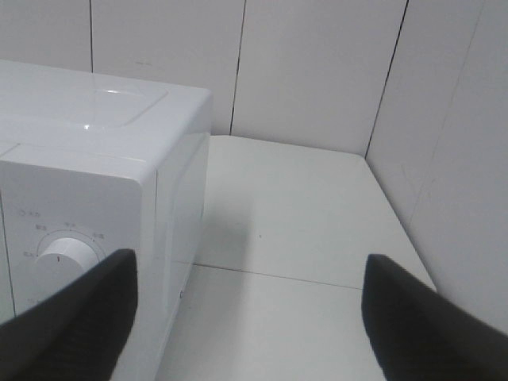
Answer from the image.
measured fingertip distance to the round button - 165 millimeters.
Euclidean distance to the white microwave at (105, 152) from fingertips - 177 millimeters.
